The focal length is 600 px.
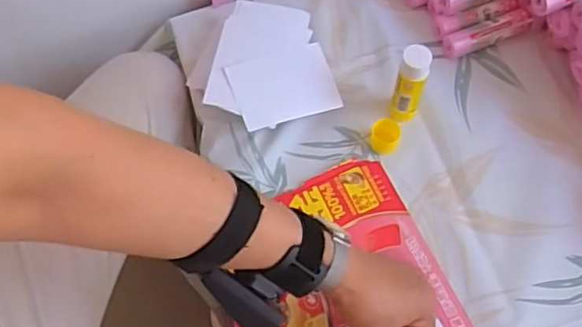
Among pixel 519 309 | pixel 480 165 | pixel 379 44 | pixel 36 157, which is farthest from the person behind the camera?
pixel 379 44

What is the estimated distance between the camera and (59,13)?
0.65 m

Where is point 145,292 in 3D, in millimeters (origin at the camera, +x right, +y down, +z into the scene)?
(-239, 212, 988)

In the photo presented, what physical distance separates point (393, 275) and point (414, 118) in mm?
238

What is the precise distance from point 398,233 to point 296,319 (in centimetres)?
13.2

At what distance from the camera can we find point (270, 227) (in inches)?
15.47

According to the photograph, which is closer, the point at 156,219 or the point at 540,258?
the point at 156,219

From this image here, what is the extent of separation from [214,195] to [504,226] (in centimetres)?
35.5

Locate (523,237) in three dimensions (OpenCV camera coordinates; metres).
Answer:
(0.235, 0.075, 0.594)

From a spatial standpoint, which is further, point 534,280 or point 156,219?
point 534,280

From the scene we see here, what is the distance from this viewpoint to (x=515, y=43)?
0.68 metres

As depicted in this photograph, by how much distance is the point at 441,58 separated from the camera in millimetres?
678

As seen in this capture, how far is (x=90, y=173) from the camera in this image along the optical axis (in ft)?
1.07

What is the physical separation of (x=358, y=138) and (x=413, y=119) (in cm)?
6.4

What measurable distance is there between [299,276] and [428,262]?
0.21m

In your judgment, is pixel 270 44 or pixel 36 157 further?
pixel 270 44

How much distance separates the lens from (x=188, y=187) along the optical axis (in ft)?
1.17

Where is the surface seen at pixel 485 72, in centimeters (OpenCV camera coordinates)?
(22.1, -10.3, 67.1)

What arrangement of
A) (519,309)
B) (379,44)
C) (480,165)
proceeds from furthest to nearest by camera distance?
(379,44)
(480,165)
(519,309)

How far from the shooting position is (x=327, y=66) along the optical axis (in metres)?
0.65

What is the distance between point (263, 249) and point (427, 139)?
31.0cm

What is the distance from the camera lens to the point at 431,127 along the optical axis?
0.65 m

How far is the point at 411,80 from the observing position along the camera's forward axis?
57.5cm
